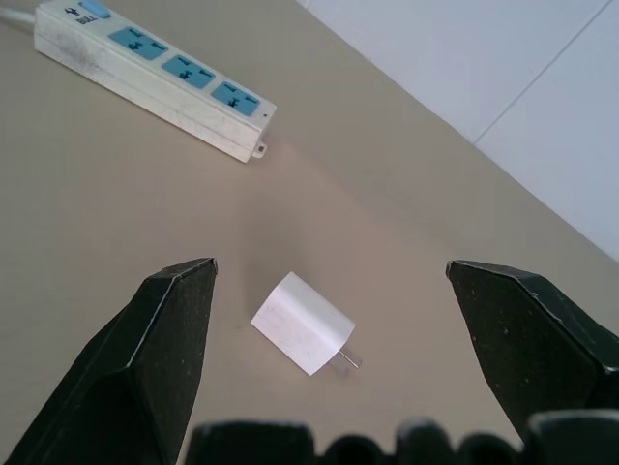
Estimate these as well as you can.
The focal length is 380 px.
Estimate the distance between the camera and the white charger at (303, 324). Measure in cm. Use a full sentence.
The depth at the white charger at (303, 324) is 21.5 cm.

closest to cam between the surface at (527, 333) and the surface at (347, 193)? Use a full sentence.
Comparing how far the surface at (527, 333) and the surface at (347, 193) are from the camera, the nearer is the surface at (527, 333).

Distance of the white charger at (303, 324) relative to the surface at (173, 294)? Measure in cm. Use a full sentence.
Going straight from the surface at (173, 294) to the white charger at (303, 324) covers 14.9 cm.

how far away is the surface at (317, 187) from the camera in this shot
Measure in cm. Use a full sentence.
The surface at (317, 187) appears at a camera distance of 35.7 cm.

For this image, determine the depth of the surface at (529, 200). Measure in cm. Use a full sentence.
The depth at the surface at (529, 200) is 60.3 cm.

